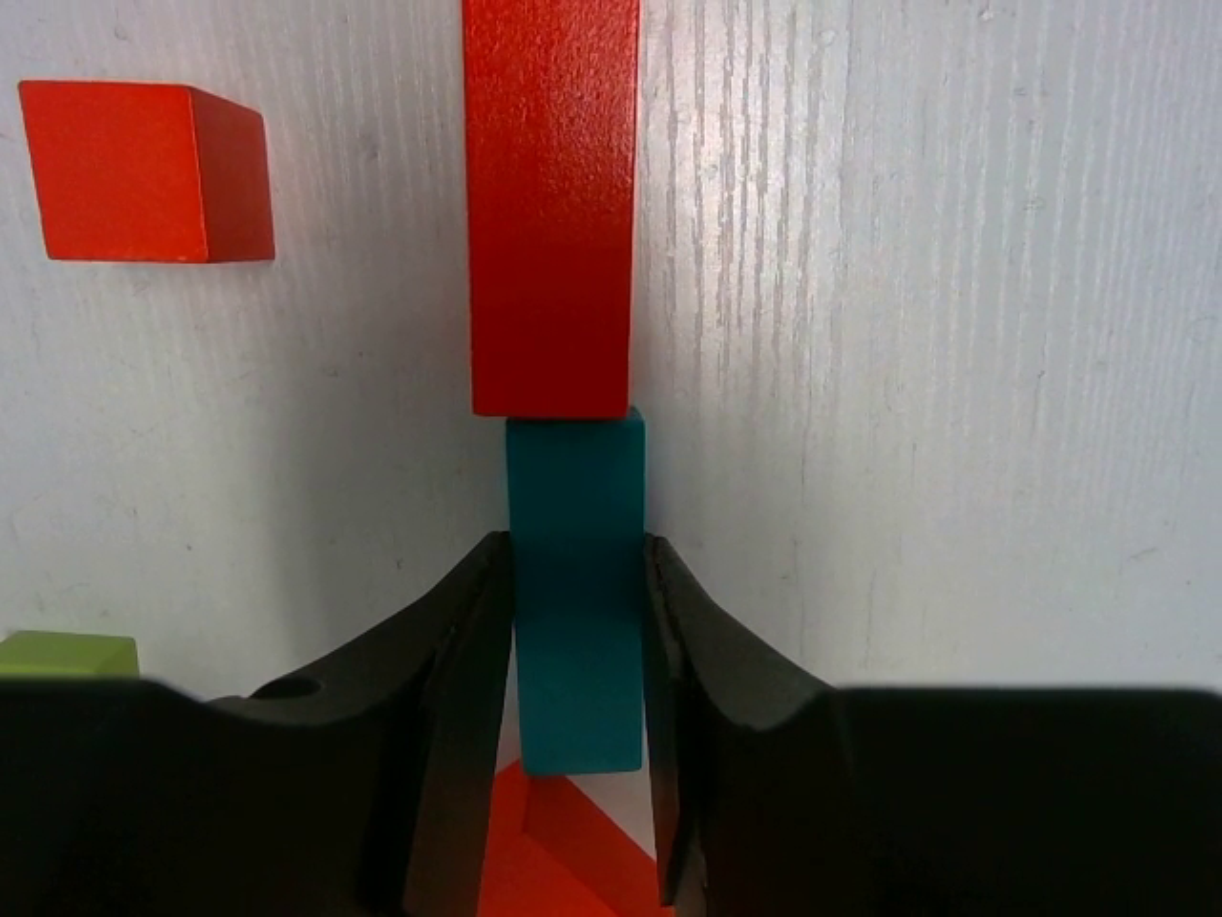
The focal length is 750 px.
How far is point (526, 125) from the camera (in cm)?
10.8
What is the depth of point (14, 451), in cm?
14.6
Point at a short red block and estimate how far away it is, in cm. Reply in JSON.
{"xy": [149, 170], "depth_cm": 10.9}
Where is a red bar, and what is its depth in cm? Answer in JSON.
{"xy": [548, 62], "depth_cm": 10.6}
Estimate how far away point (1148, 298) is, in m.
0.140
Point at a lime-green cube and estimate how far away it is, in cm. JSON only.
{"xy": [31, 650], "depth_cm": 15.2}
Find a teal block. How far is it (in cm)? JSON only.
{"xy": [575, 469], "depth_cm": 13.5}
